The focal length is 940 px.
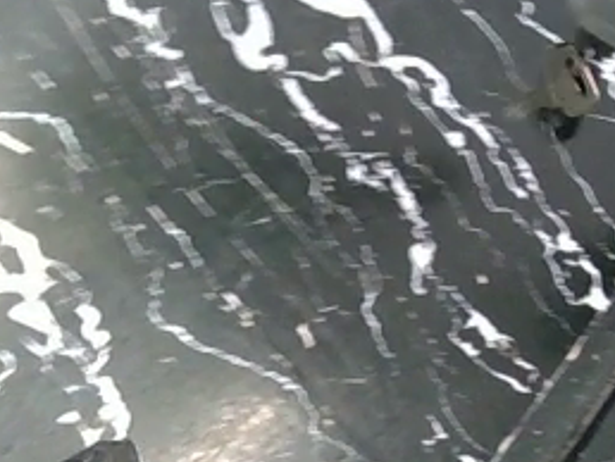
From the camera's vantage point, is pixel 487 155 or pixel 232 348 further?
pixel 487 155

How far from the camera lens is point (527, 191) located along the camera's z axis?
1.332ft

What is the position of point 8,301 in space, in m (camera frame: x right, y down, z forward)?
(-0.089, 0.022, 0.289)

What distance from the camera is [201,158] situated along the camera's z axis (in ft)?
1.097

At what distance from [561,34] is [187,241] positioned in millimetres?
223

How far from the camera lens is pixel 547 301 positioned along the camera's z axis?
393mm

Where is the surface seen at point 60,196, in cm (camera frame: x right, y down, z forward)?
(-7.7, -1.0, 30.6)

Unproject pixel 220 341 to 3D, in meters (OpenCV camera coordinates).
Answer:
(-0.029, 0.038, 0.317)

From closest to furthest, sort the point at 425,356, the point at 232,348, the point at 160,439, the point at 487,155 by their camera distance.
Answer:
the point at 160,439 → the point at 232,348 → the point at 425,356 → the point at 487,155

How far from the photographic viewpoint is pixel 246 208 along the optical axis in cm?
33.7

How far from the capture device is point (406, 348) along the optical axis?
35.2 centimetres

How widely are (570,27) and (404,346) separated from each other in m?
0.192

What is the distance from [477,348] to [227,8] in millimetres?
160

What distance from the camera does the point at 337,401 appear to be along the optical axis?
33.1 centimetres

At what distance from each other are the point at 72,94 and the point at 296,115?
0.082m

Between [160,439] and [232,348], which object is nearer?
[160,439]

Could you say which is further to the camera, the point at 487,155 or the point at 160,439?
the point at 487,155

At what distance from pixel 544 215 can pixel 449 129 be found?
5.8 centimetres

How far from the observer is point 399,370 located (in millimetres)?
348

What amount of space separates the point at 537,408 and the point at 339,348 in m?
0.097

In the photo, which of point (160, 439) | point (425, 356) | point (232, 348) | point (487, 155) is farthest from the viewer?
point (487, 155)

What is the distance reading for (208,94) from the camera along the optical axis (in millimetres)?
343

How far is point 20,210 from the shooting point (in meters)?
0.299
